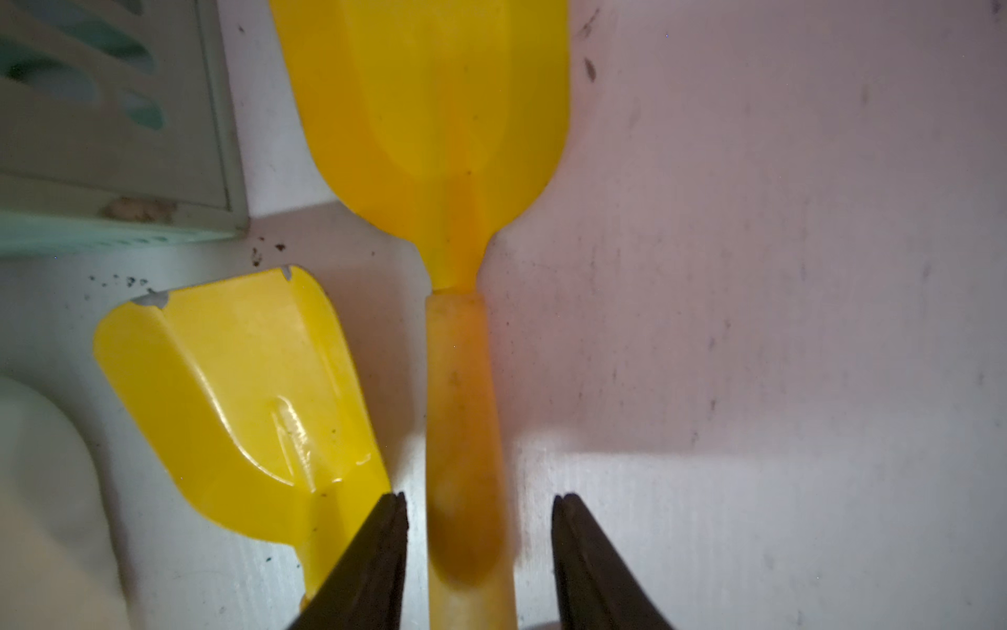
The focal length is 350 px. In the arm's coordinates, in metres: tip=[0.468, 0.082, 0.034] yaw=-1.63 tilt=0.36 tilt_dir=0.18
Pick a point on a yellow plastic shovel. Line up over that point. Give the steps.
Yellow plastic shovel: at (457, 136)
Where the gripper would land: (495, 468)
Gap right in the image ≈ -0.010 m
Gap up in the image ≈ 0.096 m
Image right, in the arm's axes = (cos(yaw), sin(yaw)) = (cos(-1.63), sin(-1.63)) = (-0.059, -0.998)
Image up, in the arm's axes = (-sin(yaw), cos(yaw)) = (0.998, -0.059)
Move = gap right × image right + gap up × image up = -0.010 × (-0.059, -0.998) + 0.096 × (0.998, -0.059) = (0.096, 0.004) m
New position = tip + move = (0.468, 0.082) + (0.096, 0.004) = (0.564, 0.086) m
Length of the move = √(0.096² + 0.004²) = 0.096 m
Already lined up (within 0.02 m)? 0.096 ≥ 0.02, so no
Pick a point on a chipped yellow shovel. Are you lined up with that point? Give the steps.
Chipped yellow shovel: at (239, 393)
Where the gripper would land: (495, 468)
Gap right in the image ≈ -0.083 m
Gap up in the image ≈ 0.024 m
Image right, in the arm's axes = (cos(yaw), sin(yaw)) = (cos(-1.63), sin(-1.63)) = (-0.059, -0.998)
Image up, in the arm's axes = (-sin(yaw), cos(yaw)) = (0.998, -0.059)
Move = gap right × image right + gap up × image up = -0.083 × (-0.059, -0.998) + 0.024 × (0.998, -0.059) = (0.029, 0.081) m
New position = tip + move = (0.468, 0.082) + (0.029, 0.081) = (0.497, 0.163) m
Length of the move = √(0.029² + 0.081²) = 0.086 m
Lined up (within 0.02 m)? 0.086 ≥ 0.02, so no
